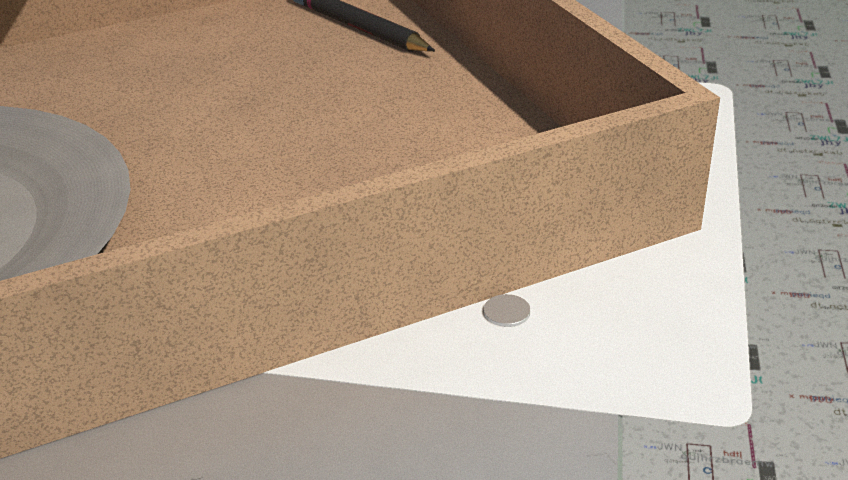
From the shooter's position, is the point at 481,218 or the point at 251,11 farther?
the point at 251,11

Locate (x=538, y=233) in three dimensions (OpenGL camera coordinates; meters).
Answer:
(0.053, 0.003, -0.496)

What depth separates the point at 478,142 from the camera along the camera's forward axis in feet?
2.015

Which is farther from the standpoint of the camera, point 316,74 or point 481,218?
point 316,74

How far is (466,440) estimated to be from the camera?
43.3 cm

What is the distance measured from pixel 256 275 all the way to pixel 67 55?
1.176ft

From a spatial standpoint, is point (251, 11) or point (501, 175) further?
point (251, 11)

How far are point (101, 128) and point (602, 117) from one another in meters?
0.312

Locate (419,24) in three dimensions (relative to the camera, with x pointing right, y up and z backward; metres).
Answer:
(-0.003, 0.149, -0.745)

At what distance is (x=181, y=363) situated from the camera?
0.446 meters

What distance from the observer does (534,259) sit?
19.83 inches

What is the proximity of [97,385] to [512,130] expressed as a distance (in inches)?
11.43

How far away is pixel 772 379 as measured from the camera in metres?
1.519

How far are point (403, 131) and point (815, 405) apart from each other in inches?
41.32

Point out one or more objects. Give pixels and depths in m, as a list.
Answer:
- coin (507,310): 0.494 m

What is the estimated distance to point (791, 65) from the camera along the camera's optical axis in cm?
228.8

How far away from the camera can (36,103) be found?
0.669 m

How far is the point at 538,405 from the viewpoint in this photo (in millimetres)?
448
